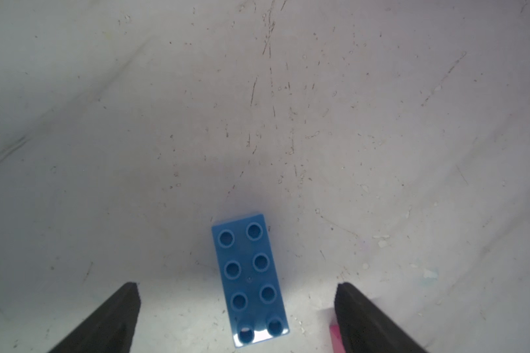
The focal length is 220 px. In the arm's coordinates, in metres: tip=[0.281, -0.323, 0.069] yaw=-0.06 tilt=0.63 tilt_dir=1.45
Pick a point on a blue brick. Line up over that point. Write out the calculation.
Blue brick: at (250, 280)
Going straight down, the gripper lands at: (238, 276)
Gap right in the image ≈ 0.006 m
Gap up in the image ≈ -0.003 m
Image right, in the arm's axes = (cos(yaw), sin(yaw)) = (cos(-0.06), sin(-0.06)) = (0.998, -0.060)
Image up, in the arm's axes = (-sin(yaw), cos(yaw)) = (0.060, 0.998)
Move = gap right · image right + gap up · image up = 0.006 · (0.998, -0.060) + (-0.003) · (0.060, 0.998) = (0.006, -0.003) m
Target = tip + move = (0.281, -0.323) + (0.006, -0.003) = (0.287, -0.326) m
Distance to move = √(0.006² + (-0.003)²) = 0.007 m
Lined up already (within 0.02 m)? 0.007 < 0.02, so yes
